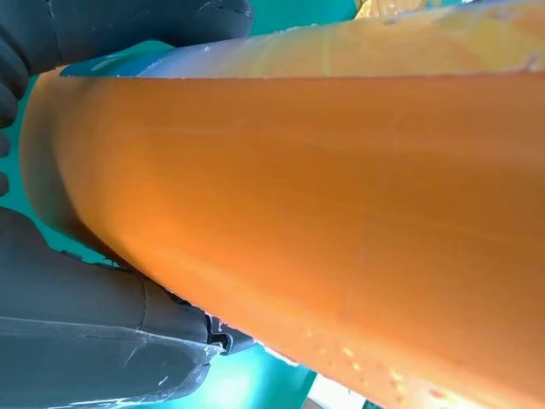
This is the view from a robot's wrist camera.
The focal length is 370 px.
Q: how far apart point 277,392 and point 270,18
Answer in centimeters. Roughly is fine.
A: Around 50 cm.
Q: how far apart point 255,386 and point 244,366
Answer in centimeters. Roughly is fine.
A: Around 5 cm.
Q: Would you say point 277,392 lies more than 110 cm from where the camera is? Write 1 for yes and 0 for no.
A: 0
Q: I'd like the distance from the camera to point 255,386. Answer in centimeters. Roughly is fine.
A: Around 50 cm.
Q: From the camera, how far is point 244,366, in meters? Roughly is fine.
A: Around 0.47 m.
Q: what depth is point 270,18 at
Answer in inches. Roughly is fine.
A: Around 13 in.
